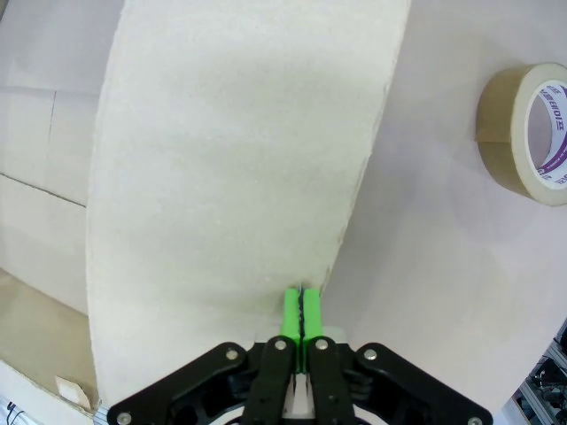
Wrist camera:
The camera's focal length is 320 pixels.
[INFO] the brown tape roll @ column 523, row 133 compared to point column 240, row 353, nearer: Point column 240, row 353
[INFO] point column 250, row 150 compared to point column 408, row 349, nearer: Point column 250, row 150
[INFO] point column 81, row 250 compared to point column 186, row 247, nearer: Point column 186, row 247
[INFO] line length the brown tape roll @ column 523, row 133 to point column 43, row 282: 46 centimeters
[INFO] depth of point column 16, row 294: 26 centimeters
[INFO] point column 43, row 282 camera depth: 27 centimeters
